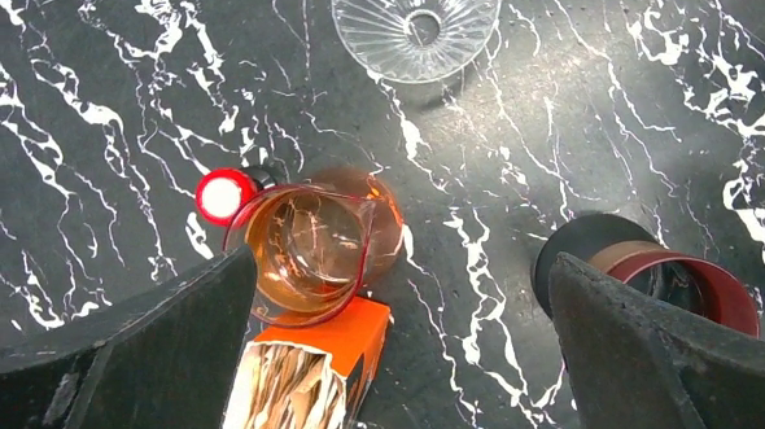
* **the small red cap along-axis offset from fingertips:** 117 mm.
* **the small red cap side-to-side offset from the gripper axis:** Left by 106 mm.
